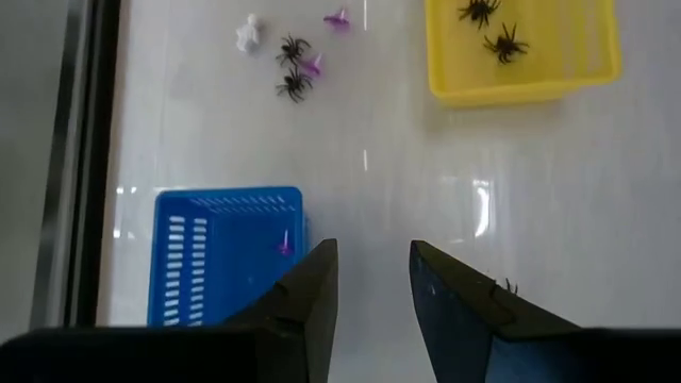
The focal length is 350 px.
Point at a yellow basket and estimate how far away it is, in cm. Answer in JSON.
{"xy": [520, 64], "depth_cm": 26.8}
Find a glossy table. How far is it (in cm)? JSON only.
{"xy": [371, 138], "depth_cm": 28.8}
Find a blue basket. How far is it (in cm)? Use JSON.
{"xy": [230, 250], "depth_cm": 29.6}
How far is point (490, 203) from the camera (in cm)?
26.3
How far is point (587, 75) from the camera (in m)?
0.225
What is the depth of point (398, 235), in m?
0.273
